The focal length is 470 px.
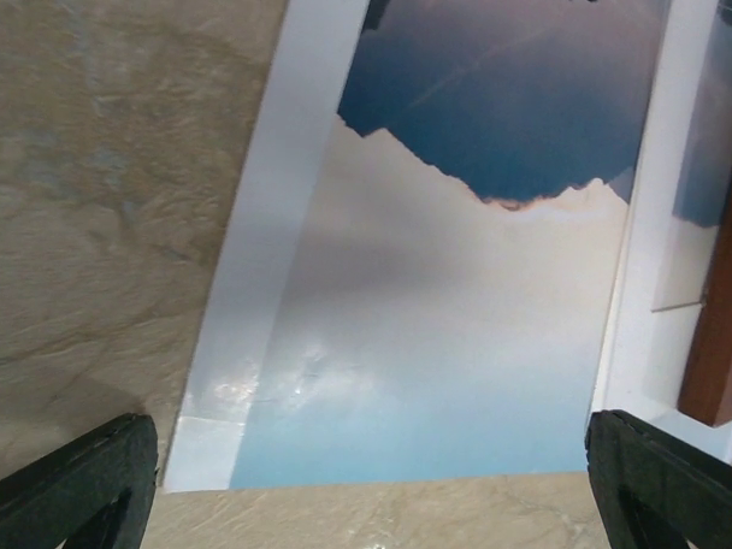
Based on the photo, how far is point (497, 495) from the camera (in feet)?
0.53

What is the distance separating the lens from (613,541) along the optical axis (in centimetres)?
8.5

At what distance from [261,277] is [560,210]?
9.2 cm

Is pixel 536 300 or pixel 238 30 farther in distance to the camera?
pixel 536 300

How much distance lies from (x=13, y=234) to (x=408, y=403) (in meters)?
0.10

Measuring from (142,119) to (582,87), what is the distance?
11.5 cm

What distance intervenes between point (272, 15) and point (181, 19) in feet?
0.06

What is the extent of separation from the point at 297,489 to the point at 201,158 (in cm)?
8.4

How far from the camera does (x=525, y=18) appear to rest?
117 mm

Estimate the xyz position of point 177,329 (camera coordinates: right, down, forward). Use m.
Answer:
(-0.038, 0.011, 0.095)

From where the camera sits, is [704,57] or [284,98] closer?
[284,98]

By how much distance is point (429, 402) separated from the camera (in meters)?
0.13

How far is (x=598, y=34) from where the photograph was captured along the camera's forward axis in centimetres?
13.0

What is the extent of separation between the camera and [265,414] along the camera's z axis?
109 millimetres

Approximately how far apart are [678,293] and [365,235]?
145 millimetres

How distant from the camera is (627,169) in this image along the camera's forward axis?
0.15 m

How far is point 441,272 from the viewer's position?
0.12 metres

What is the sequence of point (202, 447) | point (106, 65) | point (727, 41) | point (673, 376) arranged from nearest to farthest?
point (106, 65) < point (202, 447) < point (727, 41) < point (673, 376)

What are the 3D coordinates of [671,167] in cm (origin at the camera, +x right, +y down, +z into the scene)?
(10.6, -3.7, 16.2)

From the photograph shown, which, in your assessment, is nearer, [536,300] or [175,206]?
[175,206]

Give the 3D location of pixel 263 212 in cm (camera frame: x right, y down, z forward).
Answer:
(-2.1, -1.3, 9.7)

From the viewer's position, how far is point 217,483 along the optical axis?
10.8 cm

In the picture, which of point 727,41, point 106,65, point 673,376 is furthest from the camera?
point 673,376
